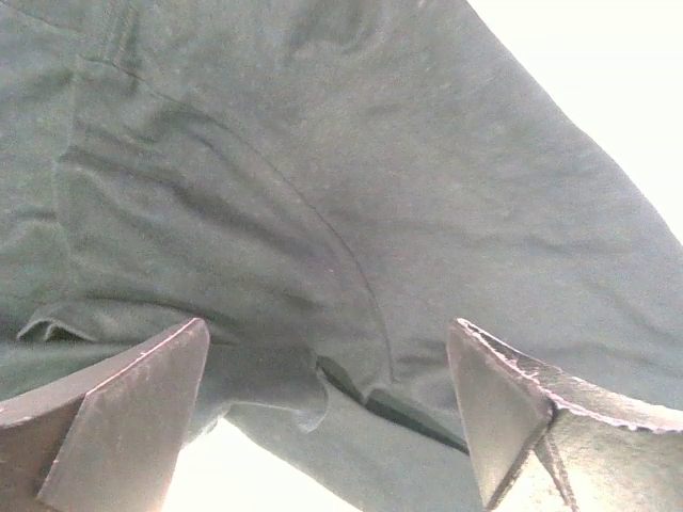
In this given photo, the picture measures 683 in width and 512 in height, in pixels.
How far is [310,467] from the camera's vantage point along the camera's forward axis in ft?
0.83

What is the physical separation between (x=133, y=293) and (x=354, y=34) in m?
0.17

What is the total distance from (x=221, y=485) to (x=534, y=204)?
0.25 meters

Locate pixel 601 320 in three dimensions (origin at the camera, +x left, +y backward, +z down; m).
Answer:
(-0.147, -0.240, 0.036)

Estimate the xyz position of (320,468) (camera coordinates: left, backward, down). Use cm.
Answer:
(1.7, -25.4, 12.9)

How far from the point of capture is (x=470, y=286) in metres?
0.23

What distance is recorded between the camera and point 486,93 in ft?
0.68

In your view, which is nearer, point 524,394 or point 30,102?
point 524,394

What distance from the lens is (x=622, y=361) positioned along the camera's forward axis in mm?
247

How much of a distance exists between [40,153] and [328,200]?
0.14 m

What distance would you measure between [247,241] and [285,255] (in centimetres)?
2.1

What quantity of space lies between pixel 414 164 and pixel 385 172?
1.5 cm

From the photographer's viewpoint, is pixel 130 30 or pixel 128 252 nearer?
pixel 130 30

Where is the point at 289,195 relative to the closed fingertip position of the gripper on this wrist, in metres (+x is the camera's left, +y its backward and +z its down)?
(0.022, -0.067, -0.057)

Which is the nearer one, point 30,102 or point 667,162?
point 30,102

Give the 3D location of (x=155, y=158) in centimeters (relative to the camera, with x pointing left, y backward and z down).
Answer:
(9.7, -20.7, -5.1)

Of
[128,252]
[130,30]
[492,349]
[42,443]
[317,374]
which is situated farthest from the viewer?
[317,374]

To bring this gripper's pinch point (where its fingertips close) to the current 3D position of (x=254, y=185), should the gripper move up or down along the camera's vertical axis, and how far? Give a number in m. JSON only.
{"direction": "up", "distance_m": 0.062}

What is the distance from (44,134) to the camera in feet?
0.66

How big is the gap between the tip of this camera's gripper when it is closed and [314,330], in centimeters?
8.6

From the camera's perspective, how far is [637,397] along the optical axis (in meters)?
0.25

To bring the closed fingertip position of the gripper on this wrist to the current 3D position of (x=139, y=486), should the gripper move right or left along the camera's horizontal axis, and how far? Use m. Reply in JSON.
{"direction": "left", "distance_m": 0.042}

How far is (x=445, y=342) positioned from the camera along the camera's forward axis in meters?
0.24

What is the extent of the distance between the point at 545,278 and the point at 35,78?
28.0 centimetres

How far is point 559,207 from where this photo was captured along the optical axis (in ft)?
0.73

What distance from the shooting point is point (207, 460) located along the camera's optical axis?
248mm

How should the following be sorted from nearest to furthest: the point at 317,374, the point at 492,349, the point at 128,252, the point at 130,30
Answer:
the point at 492,349, the point at 130,30, the point at 128,252, the point at 317,374
